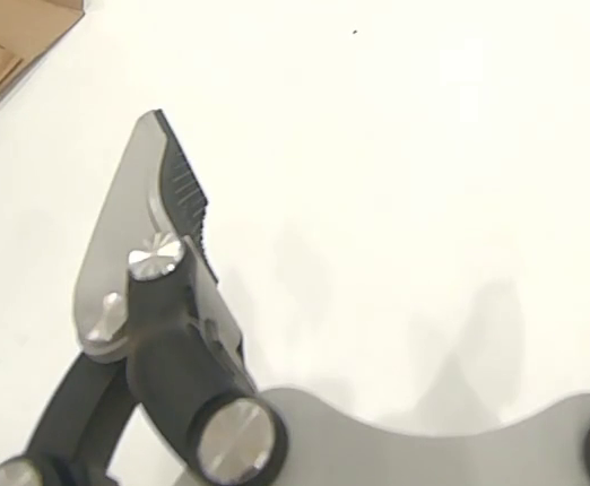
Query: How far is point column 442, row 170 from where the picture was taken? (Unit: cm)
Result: 28.0 cm
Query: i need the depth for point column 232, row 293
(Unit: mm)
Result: 264 mm
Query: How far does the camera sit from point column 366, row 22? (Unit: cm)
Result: 32.1 cm
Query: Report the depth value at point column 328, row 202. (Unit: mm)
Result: 277 mm
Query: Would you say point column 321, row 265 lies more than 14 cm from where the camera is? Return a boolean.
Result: true
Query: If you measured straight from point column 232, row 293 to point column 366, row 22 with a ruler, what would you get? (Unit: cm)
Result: 17.8 cm
